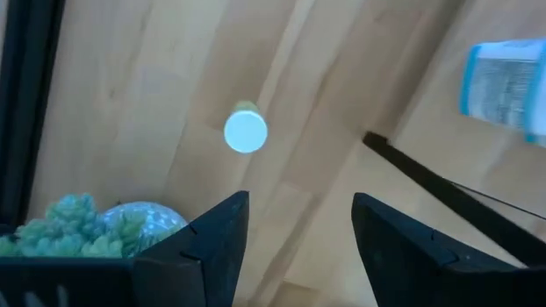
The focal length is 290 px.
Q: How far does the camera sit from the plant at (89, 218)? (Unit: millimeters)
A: approximately 171 millimeters
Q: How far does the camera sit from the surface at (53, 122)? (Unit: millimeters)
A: approximately 222 millimeters
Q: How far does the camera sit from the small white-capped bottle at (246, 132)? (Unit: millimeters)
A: approximately 177 millimeters
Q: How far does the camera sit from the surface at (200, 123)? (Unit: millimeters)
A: approximately 234 millimeters
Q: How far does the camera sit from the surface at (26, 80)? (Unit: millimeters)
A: approximately 198 millimeters
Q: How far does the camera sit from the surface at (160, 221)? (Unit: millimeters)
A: approximately 220 millimeters
